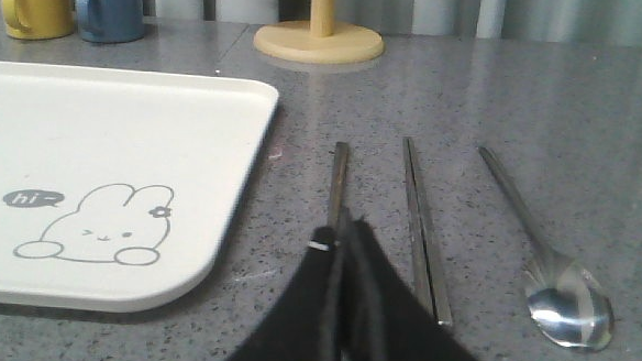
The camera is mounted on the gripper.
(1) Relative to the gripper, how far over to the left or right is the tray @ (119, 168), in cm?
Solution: 13.6 cm to the left.
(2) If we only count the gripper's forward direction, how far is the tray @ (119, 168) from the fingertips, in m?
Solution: Approx. 0.201 m.
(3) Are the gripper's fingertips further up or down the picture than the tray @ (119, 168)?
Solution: Down.
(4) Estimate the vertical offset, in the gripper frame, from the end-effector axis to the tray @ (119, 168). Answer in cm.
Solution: 7.5 cm down.
